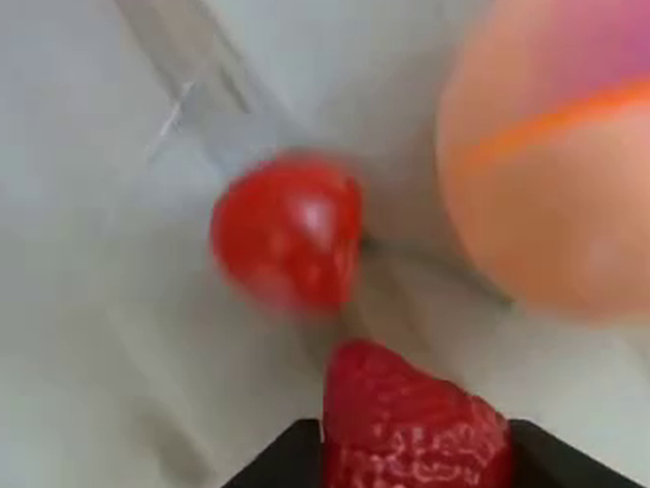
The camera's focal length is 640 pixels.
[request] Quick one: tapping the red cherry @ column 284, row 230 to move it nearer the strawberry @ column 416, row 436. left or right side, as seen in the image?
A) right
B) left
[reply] B)
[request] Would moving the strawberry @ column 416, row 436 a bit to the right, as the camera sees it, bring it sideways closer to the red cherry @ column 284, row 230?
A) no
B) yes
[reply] A)
